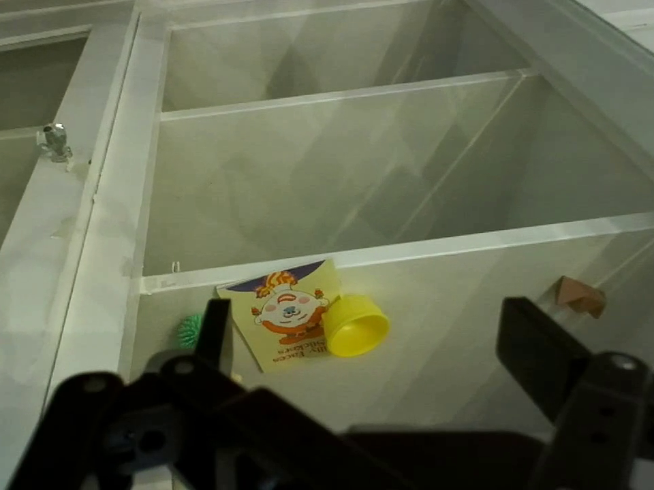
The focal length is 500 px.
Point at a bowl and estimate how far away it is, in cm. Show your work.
Position in the image: (349, 322)
Opposite edges: (327, 350), (375, 305)
Apparent span = sqrt((375 - 327)**2 + (350 - 305)**2) = 66 px
Actual span ~ 5.9 cm
Depth = focal length * actual span / apparent span = 500 * 5.9 / 66 = 44.7 cm
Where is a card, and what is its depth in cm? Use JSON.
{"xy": [283, 309], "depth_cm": 45.7}
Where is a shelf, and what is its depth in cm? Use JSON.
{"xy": [439, 367], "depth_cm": 56.6}
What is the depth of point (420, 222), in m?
0.80
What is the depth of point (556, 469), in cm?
7.5
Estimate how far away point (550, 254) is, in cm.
44.8
